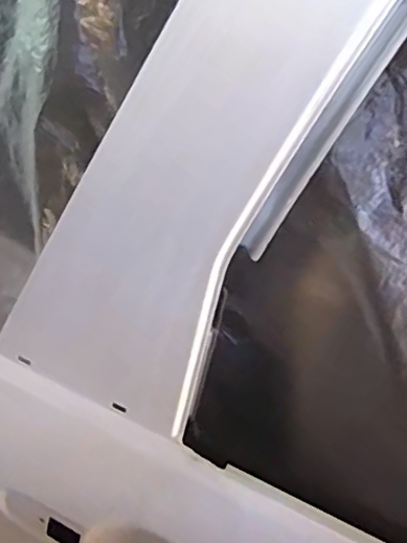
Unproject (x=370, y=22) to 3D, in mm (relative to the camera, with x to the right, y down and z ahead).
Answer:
(93, -141, 349)

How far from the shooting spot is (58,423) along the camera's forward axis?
0.509 metres

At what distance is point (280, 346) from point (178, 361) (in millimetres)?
149

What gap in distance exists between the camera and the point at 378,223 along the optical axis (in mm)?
448

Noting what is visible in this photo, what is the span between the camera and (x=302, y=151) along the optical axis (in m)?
0.395

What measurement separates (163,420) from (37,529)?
16.4cm

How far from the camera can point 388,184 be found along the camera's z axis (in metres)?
0.441

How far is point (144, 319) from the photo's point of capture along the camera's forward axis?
1.477 ft

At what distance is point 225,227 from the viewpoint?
0.404 metres

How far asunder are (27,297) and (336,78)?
0.280m

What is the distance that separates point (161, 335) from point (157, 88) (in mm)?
179

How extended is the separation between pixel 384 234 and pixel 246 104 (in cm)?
14.8

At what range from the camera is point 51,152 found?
52.1 cm

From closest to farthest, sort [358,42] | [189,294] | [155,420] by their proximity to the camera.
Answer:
[358,42]
[189,294]
[155,420]

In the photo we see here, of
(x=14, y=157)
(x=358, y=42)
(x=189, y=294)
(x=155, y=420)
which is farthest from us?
(x=14, y=157)

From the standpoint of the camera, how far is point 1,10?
54.2 cm

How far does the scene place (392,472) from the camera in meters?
0.531

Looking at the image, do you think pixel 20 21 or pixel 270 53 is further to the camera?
pixel 20 21

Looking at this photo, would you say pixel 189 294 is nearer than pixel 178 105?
No

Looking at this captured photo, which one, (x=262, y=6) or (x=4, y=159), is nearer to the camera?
(x=262, y=6)

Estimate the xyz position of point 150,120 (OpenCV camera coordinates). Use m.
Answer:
(-0.036, -0.099, 0.389)

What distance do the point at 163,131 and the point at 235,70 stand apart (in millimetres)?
59

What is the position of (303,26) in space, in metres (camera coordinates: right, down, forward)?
(0.057, -0.143, 0.355)
